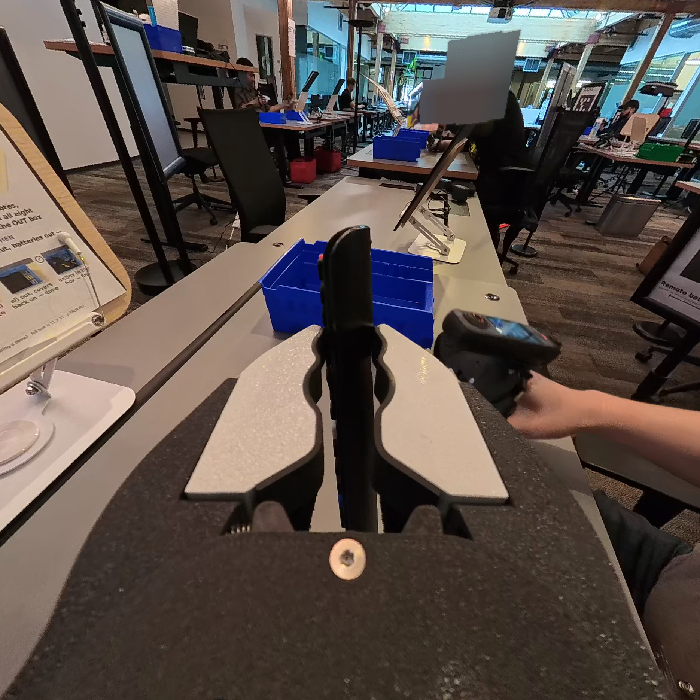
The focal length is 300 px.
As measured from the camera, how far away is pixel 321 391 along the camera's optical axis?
11.0 cm

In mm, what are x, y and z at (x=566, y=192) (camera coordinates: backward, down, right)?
(-4378, -2318, 3169)

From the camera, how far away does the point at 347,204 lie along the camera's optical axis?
1.317m

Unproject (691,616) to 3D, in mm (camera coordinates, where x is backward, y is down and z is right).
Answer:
(-297, 261, 336)

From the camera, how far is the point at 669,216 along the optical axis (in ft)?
13.606

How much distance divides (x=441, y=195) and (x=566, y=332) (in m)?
1.185

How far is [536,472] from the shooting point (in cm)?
6.9

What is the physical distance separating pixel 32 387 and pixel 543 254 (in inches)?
137.40

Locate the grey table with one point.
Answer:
(186, 338)

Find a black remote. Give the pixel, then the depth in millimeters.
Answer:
[347,284], 113 millimeters

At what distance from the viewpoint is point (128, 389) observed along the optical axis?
0.423 meters

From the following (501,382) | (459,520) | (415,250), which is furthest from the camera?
(415,250)

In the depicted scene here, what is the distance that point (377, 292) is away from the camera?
66.4 cm

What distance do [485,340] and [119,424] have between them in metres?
0.444

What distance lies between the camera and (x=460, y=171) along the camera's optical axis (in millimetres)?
1663

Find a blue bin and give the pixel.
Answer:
(404,299)

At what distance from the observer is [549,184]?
5.913 feet

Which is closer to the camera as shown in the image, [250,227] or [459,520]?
[459,520]

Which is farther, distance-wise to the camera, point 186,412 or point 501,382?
point 186,412

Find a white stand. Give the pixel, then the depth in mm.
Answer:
[74, 409], 391 mm

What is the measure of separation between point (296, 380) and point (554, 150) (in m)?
2.226
